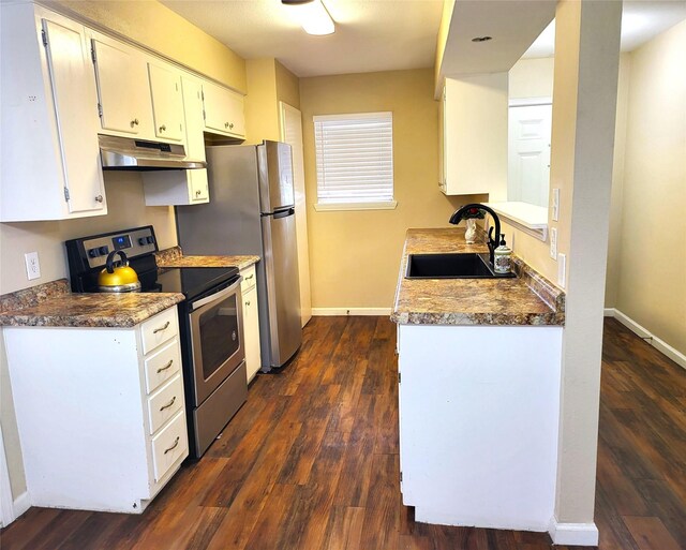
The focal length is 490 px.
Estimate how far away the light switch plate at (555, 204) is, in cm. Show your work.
Opposite edges: (556, 188), (555, 221)
Physical size ≈ 12.3 cm
Size in the image = sqrt((556 - 555)^2 + (221 - 188)^2) = 33 px
Depth = focal length * physical size / size in the image = 490 * 12.3 / 33 = 182.6 cm
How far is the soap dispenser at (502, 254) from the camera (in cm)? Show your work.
Opposite edges: (503, 233), (502, 274)
Physical size ≈ 20.6 cm
Size in the image = sqrt((503 - 502)^2 + (274 - 233)^2) = 41 px
Depth = focal length * physical size / size in the image = 490 * 20.6 / 41 = 246.2 cm
